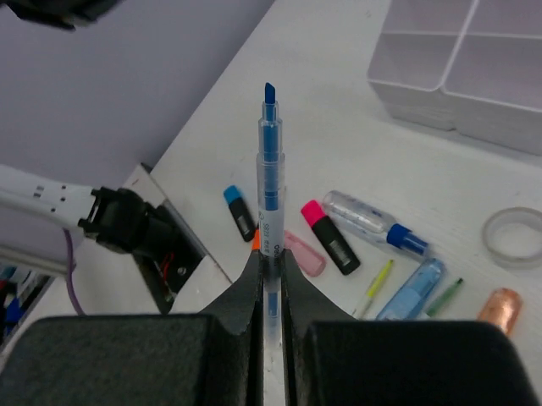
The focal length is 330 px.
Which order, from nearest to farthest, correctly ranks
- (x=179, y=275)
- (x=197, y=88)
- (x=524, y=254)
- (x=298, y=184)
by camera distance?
(x=524, y=254) < (x=298, y=184) < (x=179, y=275) < (x=197, y=88)

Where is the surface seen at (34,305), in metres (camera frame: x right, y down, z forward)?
(-0.611, 0.245, 0.826)

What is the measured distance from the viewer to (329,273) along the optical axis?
1.250 ft

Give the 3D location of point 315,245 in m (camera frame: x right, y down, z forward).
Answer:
(0.046, 0.046, 0.407)

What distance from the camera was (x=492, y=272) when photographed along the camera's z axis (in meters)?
0.287

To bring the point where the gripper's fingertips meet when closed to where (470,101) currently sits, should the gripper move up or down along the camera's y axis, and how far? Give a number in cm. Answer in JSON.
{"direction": "up", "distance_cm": 11.3}

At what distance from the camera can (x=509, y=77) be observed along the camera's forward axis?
302 mm

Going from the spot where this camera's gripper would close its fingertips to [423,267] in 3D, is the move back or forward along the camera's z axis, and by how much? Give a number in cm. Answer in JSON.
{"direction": "forward", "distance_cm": 16.6}

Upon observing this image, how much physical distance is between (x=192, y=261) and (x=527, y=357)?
420 mm

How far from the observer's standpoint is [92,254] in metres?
0.742

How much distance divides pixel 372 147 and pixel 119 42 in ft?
1.818

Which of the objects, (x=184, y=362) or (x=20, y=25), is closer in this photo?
(x=184, y=362)

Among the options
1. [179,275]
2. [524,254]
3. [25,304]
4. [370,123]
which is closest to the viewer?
[524,254]

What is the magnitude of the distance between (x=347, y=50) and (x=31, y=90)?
576 mm

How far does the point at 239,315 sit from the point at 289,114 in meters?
0.503

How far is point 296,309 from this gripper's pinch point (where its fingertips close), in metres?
0.069

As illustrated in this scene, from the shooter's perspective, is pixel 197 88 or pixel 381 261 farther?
pixel 197 88

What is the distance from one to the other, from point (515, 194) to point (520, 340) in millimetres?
128

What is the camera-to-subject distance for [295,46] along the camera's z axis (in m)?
0.619

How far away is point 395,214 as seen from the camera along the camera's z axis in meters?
0.364

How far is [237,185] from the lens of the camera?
0.548m

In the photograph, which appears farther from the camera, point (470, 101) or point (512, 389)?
point (470, 101)

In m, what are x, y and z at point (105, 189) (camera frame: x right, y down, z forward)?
(-0.251, -0.028, 0.483)

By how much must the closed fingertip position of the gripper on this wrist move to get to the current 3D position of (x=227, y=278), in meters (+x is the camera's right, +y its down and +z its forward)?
(-0.070, 0.082, 0.322)

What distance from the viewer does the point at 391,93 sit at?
36.6cm

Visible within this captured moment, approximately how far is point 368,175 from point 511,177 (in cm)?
14.6

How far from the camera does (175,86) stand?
754 millimetres
